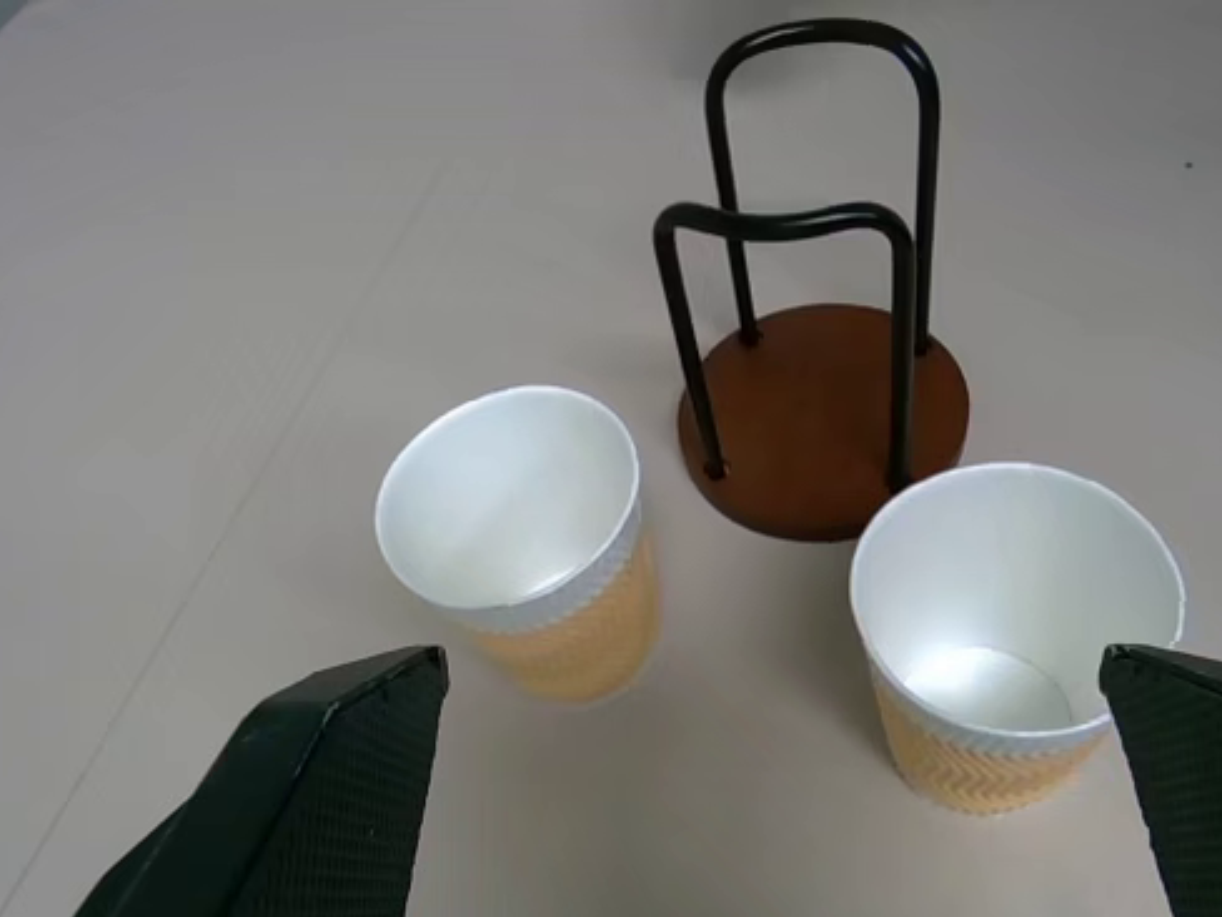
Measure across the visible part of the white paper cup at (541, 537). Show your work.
Physical size ≈ 6.7 cm
Opposite edges: (464, 626), (628, 437)
Size in the image = √((628 - 464)² + (626 - 437)²) = 250 px
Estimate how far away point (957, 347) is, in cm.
37.2
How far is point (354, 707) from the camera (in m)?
0.08
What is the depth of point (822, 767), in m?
0.31
